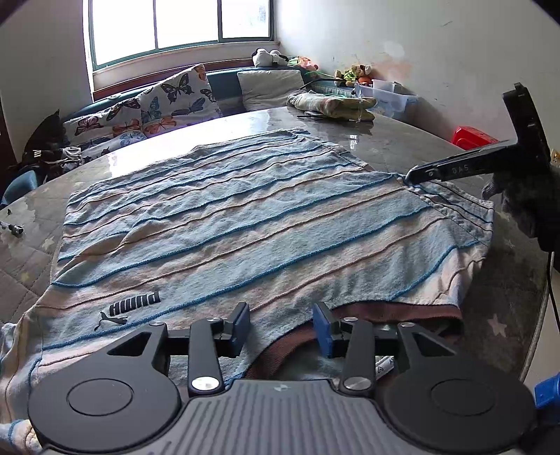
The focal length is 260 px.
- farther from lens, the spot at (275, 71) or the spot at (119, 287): The spot at (275, 71).
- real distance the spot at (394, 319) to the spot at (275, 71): 2265 mm.
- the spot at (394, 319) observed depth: 163 mm.
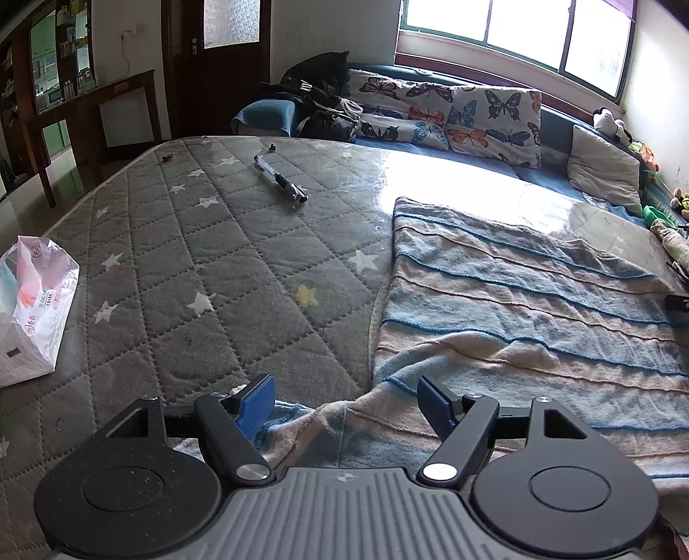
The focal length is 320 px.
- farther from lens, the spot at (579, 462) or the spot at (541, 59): The spot at (541, 59).
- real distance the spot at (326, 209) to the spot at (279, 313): 145 mm.
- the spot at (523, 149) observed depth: 1462 mm.
